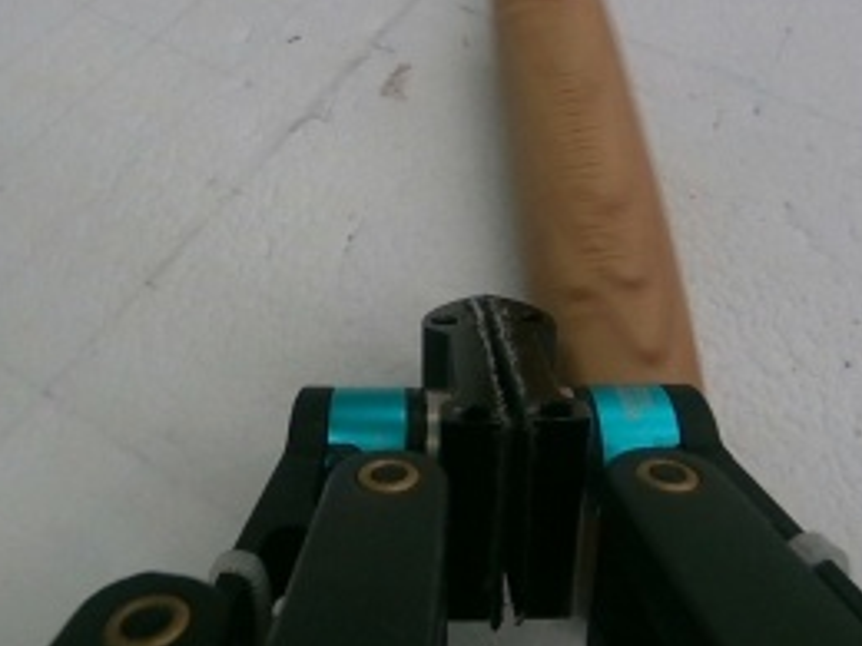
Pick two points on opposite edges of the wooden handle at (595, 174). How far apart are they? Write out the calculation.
Physical size ≈ 2.5 cm
Edges: (517, 194), (649, 162)
Apparent size = sqrt((649 - 517)^2 + (194 - 162)^2) = 136 px
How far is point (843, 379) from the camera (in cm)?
11.8
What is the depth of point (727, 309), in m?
0.124
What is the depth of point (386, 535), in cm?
6.2
